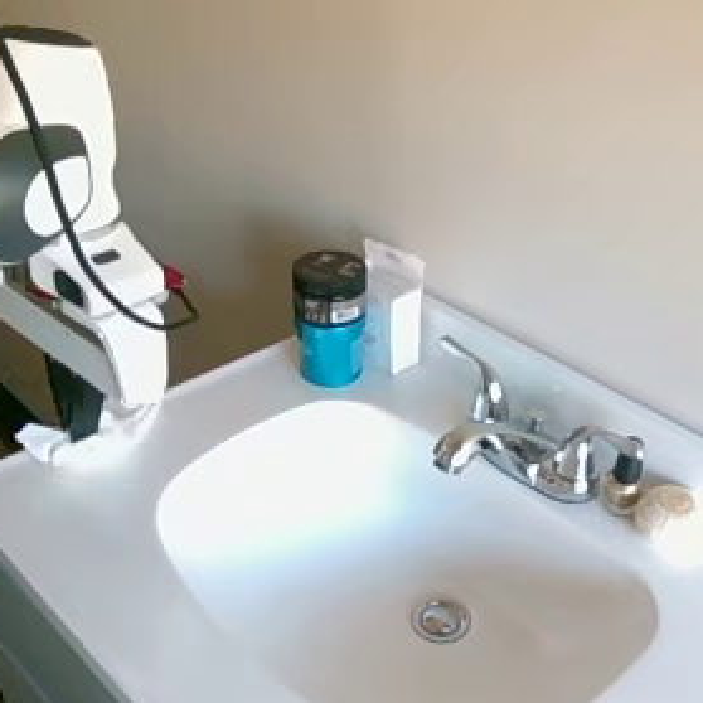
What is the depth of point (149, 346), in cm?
73.2
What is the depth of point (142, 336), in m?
0.72
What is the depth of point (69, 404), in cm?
82.1
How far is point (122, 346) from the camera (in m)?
0.71
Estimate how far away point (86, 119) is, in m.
0.67
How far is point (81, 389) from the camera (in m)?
0.80
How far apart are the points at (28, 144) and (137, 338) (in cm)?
16.5
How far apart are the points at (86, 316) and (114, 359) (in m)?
0.04
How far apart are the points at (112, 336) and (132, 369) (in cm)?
3.1
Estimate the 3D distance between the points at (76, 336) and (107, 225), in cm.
9.0
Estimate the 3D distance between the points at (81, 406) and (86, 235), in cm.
16.5
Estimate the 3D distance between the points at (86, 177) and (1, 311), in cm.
21.8
